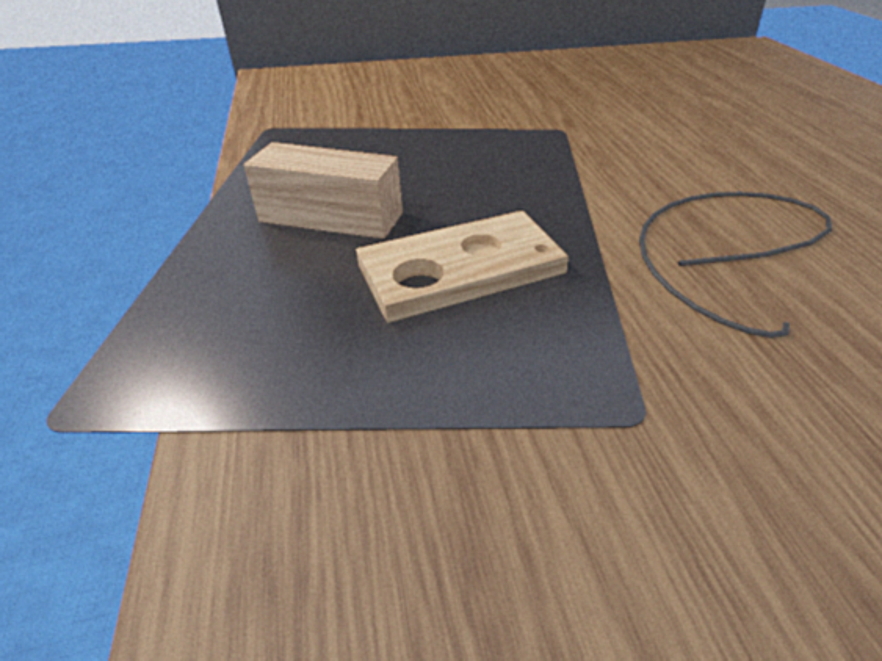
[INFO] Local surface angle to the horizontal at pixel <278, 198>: 90°
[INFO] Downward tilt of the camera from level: 41°
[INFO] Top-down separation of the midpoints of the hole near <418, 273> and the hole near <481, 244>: 5.0 cm
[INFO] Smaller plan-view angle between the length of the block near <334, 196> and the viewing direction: 71°
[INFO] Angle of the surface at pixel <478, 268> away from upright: 90°
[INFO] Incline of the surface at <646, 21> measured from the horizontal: 90°
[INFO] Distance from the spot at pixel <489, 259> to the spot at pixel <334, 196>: 11.9 cm
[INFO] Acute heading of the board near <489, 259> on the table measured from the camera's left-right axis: 21°
